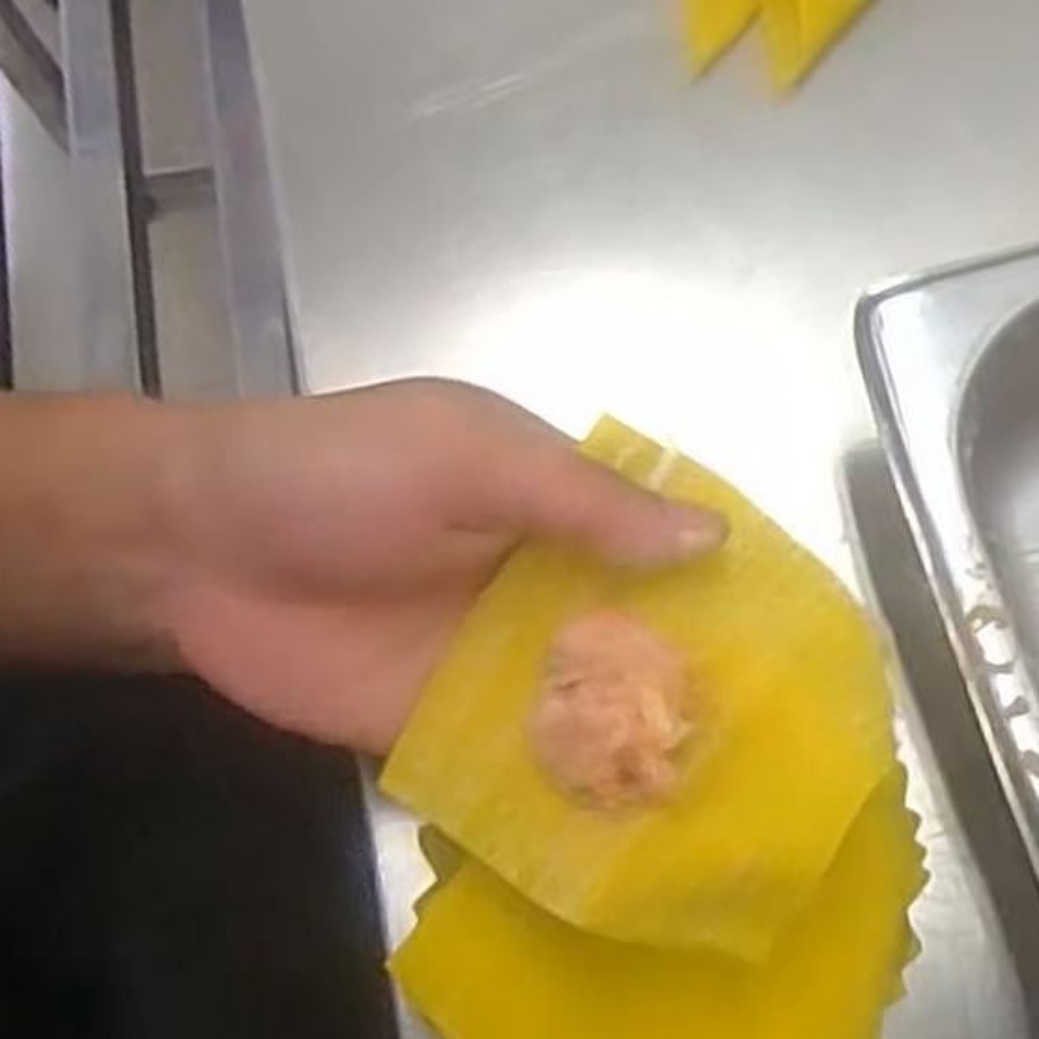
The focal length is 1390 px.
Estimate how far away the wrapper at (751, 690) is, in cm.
28.8
